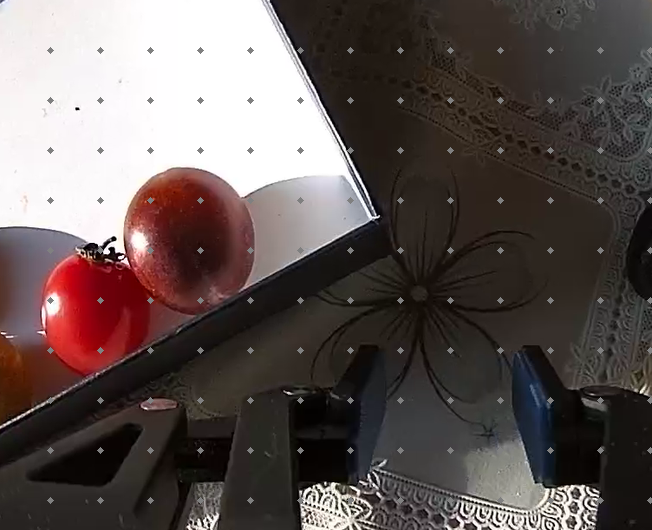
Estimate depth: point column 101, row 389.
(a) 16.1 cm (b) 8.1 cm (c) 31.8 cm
a
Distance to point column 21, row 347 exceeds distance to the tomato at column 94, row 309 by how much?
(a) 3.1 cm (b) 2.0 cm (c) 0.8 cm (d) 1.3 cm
a
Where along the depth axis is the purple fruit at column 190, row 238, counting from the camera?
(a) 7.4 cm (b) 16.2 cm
b
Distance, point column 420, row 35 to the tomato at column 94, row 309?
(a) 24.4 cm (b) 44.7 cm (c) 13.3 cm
c
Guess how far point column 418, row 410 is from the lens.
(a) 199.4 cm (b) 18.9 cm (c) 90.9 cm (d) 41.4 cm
b
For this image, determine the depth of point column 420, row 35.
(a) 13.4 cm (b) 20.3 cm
b
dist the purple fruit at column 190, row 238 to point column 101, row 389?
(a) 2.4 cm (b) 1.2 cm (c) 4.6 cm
c
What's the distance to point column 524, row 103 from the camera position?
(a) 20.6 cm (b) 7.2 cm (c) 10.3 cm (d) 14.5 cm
a
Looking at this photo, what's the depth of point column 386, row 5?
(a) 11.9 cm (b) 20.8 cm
b
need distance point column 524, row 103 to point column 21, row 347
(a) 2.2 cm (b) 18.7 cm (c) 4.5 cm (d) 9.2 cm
b
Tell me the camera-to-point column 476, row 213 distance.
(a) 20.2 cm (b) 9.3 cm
a
